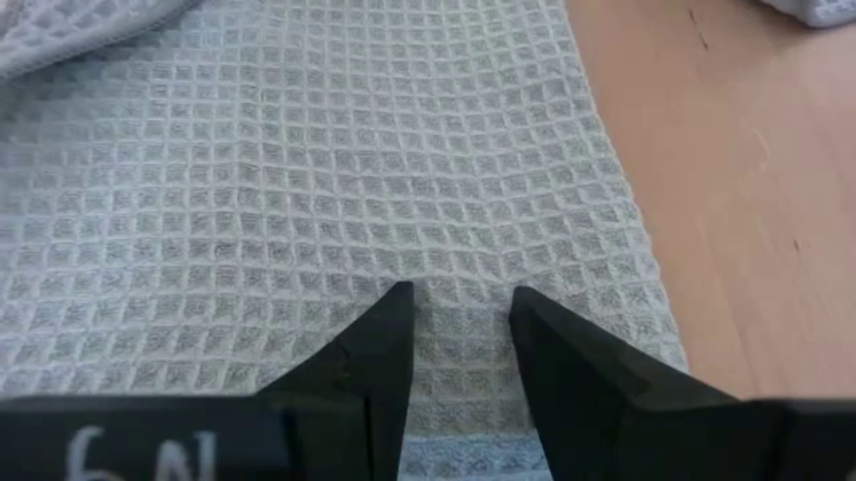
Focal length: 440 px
TCP to the grey cloth located at x=298, y=152, side/vertical/depth components (centimeters)? Return JSON. Count right and down and forward as positive. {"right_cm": -4.7, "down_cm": -3.5, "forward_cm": 2.8}
